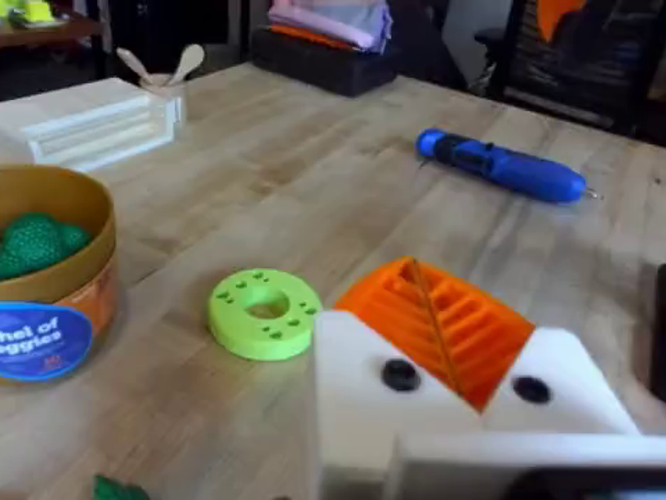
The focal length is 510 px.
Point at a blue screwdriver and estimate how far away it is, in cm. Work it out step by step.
Position in the image: (500, 164)
Endpoints: (417, 143), (586, 192)
Span in pixels = √((586 − 417)² + (192 − 143)²) = 176 px
Real span ≈ 21.2 cm
Depth = focal length × real span ÷ span in pixels = 510 × 21.2 ÷ 176 = 61.4 cm
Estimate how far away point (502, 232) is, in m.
0.553
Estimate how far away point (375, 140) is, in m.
0.731
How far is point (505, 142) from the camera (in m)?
0.768
